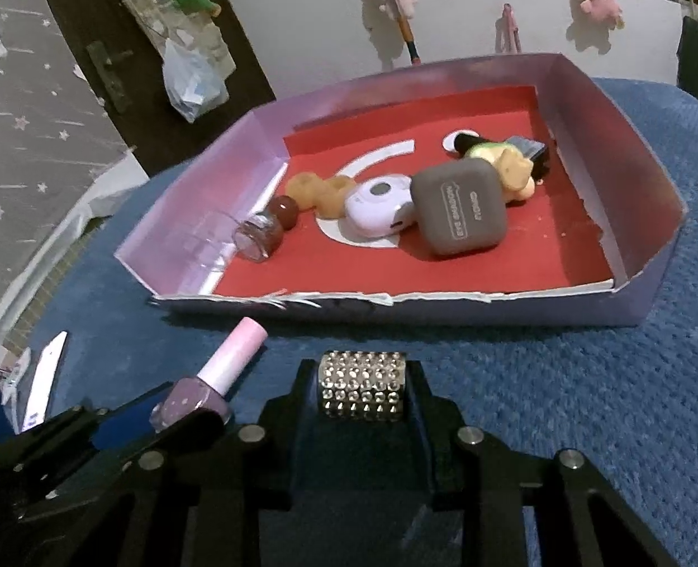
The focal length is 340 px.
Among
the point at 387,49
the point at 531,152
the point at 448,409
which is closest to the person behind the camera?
the point at 448,409

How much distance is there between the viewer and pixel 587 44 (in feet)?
2.643

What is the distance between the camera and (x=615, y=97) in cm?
25.0

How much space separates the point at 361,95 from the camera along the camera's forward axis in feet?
0.948

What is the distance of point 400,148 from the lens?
0.944 feet

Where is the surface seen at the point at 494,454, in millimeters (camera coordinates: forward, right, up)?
(67, 34, -40)

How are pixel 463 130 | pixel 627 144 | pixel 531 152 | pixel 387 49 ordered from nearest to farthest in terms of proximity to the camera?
1. pixel 627 144
2. pixel 531 152
3. pixel 463 130
4. pixel 387 49

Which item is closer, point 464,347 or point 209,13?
point 464,347

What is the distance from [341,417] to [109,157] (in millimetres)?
924

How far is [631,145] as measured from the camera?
11.0cm

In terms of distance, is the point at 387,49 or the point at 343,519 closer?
the point at 343,519

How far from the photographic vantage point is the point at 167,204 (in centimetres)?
24.7

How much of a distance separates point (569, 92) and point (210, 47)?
1262mm

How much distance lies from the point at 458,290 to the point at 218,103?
113.1 cm

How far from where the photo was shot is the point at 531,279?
0.156m

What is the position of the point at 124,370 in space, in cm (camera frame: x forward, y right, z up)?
(23.0, -18.3, -7.0)

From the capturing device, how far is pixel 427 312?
5.48 inches

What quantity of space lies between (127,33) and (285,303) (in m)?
1.151

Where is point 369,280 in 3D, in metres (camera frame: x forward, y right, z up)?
(0.198, 0.012, 0.002)

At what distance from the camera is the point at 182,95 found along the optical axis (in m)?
0.857

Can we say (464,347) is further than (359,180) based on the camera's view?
No

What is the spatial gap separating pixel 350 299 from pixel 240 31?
155.7 centimetres

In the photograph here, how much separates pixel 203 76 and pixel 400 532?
118.3 centimetres
